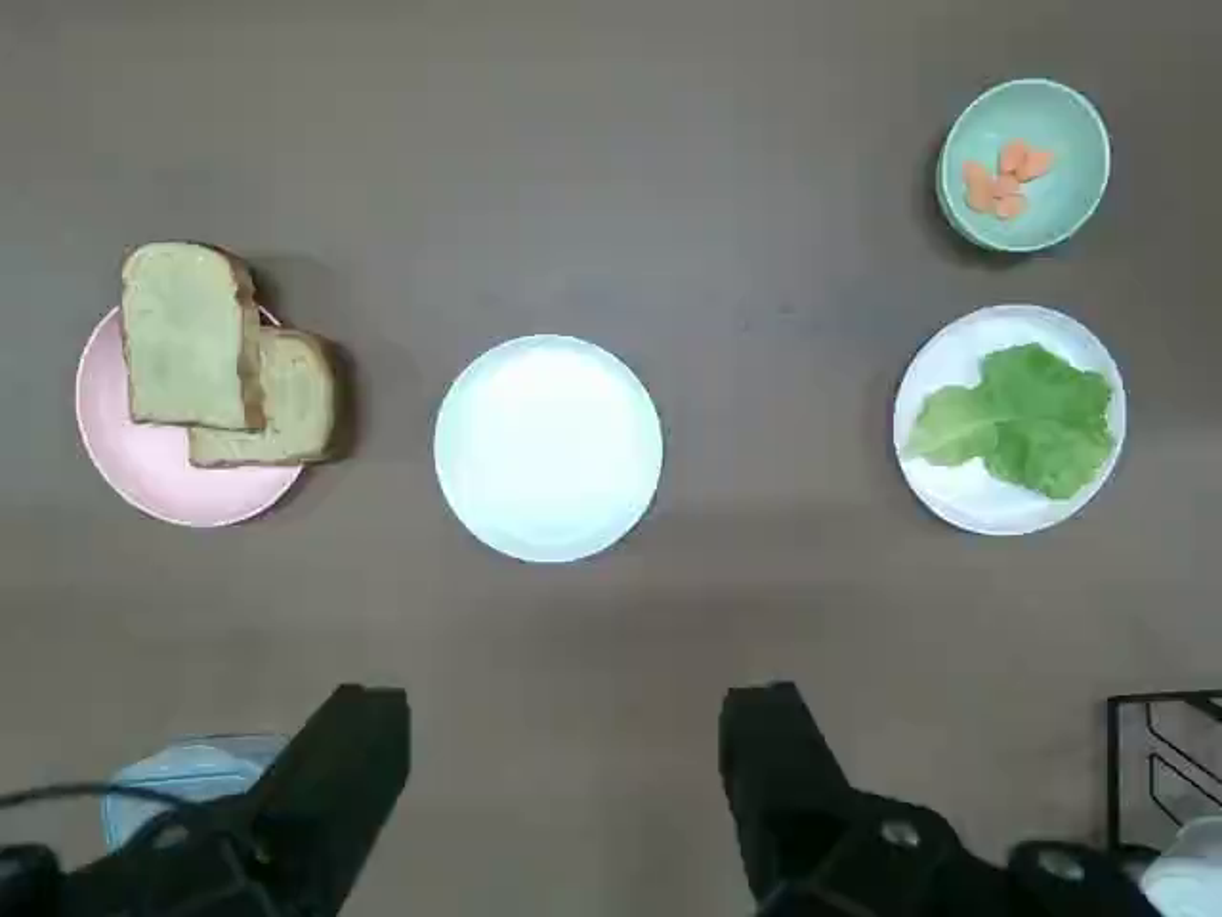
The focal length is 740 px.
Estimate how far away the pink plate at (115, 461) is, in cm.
59.7
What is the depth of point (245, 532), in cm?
63.5
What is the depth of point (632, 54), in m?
0.579
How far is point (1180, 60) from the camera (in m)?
0.566
